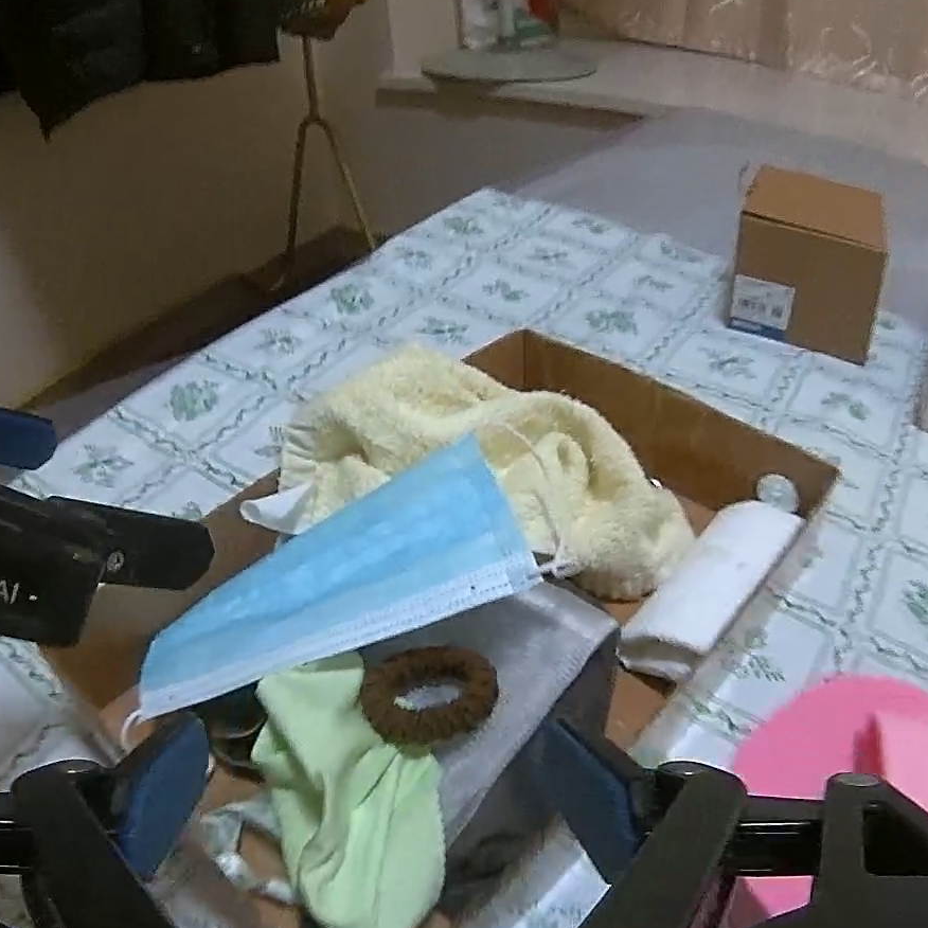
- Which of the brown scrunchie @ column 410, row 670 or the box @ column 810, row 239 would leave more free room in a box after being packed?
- The brown scrunchie.
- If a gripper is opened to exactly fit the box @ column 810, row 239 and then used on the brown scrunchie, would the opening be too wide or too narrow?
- Too wide.
